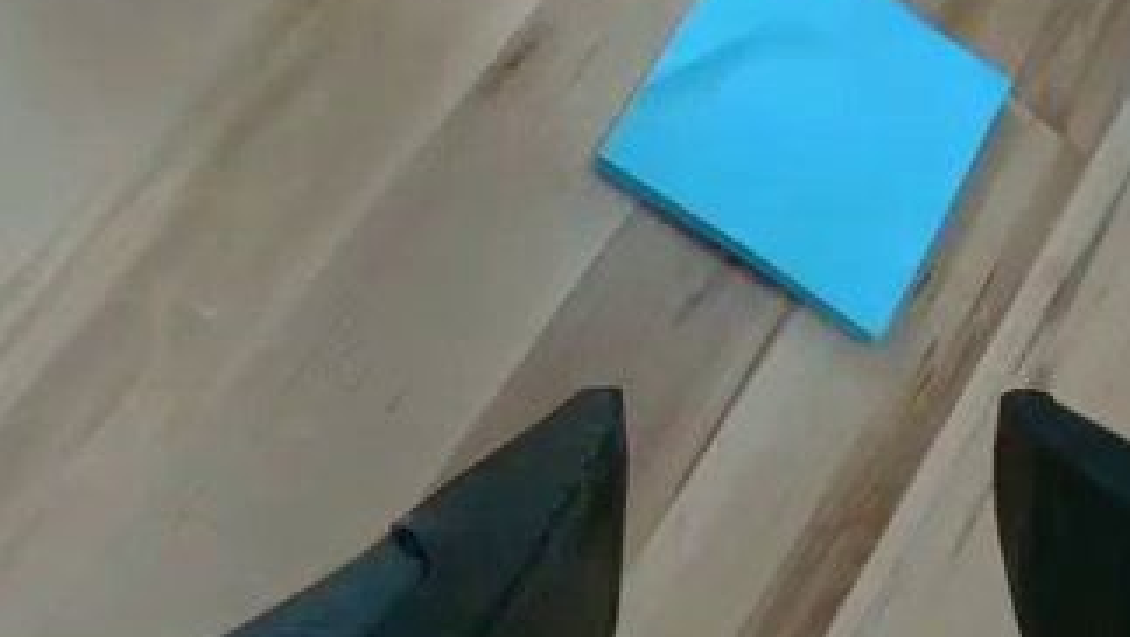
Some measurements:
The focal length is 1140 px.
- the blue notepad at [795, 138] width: 0.076 m
